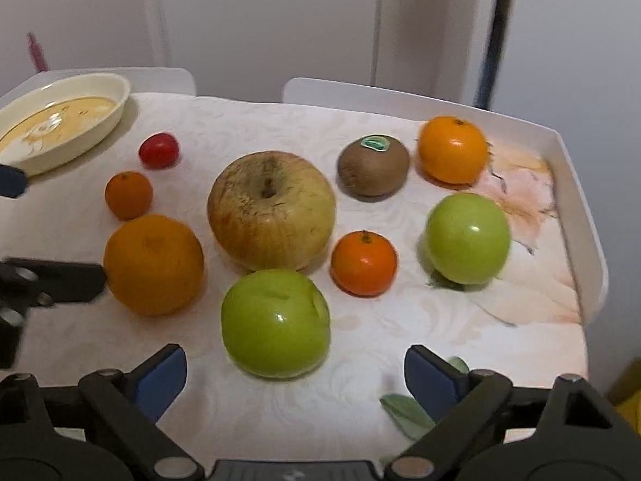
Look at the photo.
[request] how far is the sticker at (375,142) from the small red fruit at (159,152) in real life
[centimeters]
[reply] 17.5 centimeters
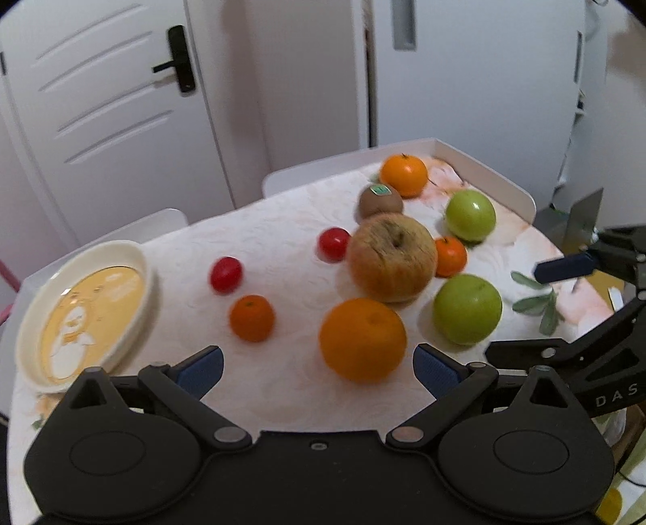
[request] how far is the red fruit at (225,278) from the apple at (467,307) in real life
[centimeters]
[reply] 20.0 centimeters
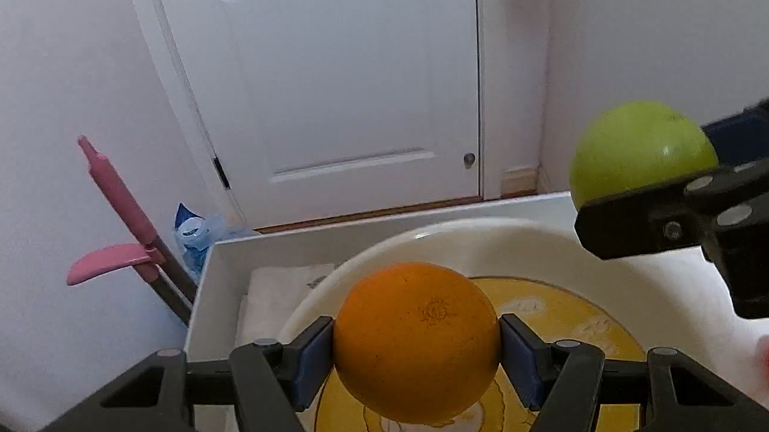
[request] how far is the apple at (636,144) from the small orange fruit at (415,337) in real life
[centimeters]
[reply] 8.6 centimeters
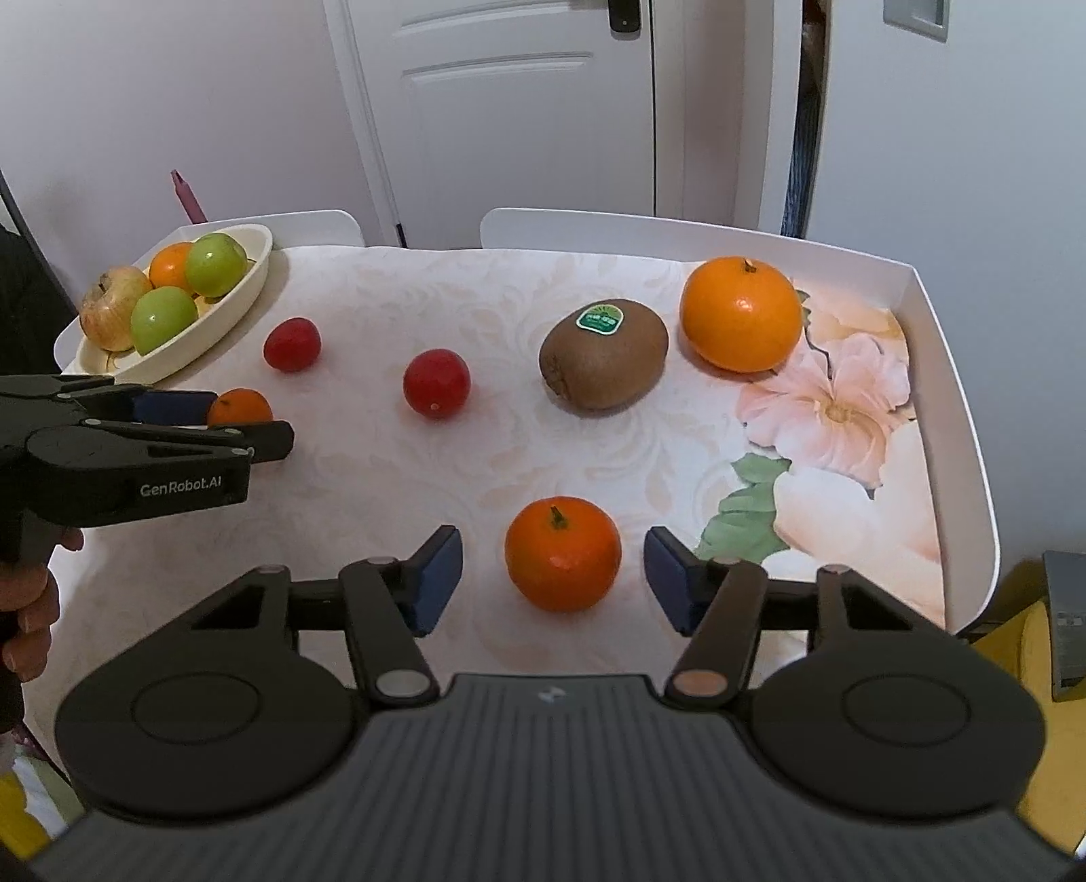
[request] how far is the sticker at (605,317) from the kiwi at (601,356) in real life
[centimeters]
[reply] 2.0 centimeters
